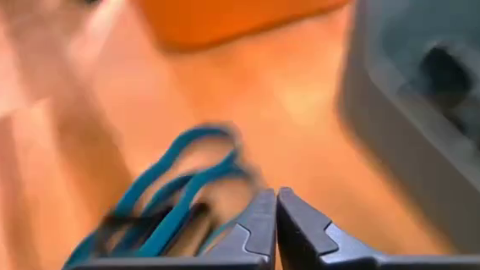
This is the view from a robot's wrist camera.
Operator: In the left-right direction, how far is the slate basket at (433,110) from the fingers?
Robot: right 0.136 m
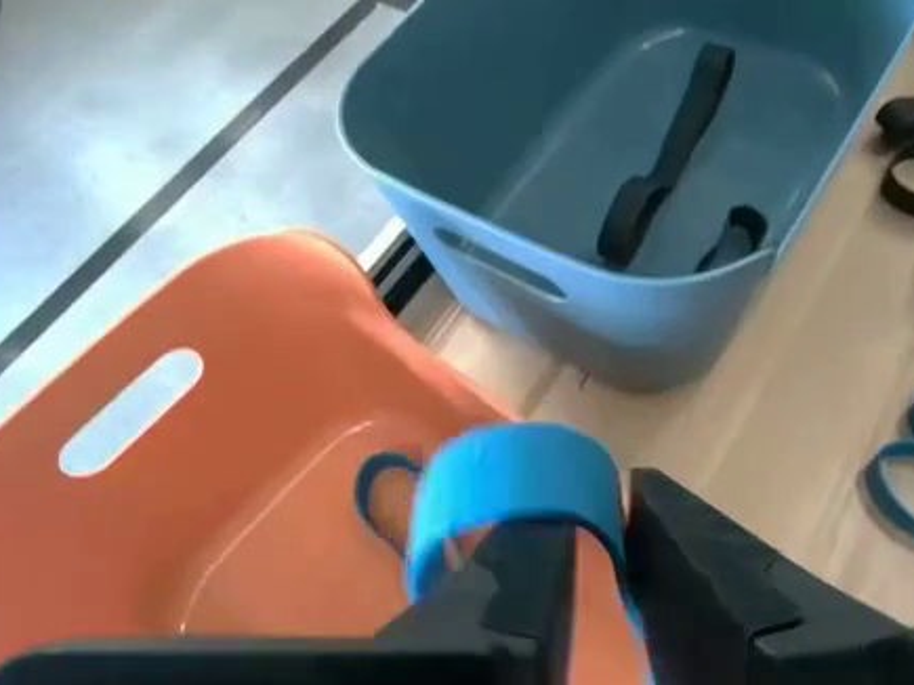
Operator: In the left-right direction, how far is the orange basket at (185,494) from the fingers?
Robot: left 0.164 m
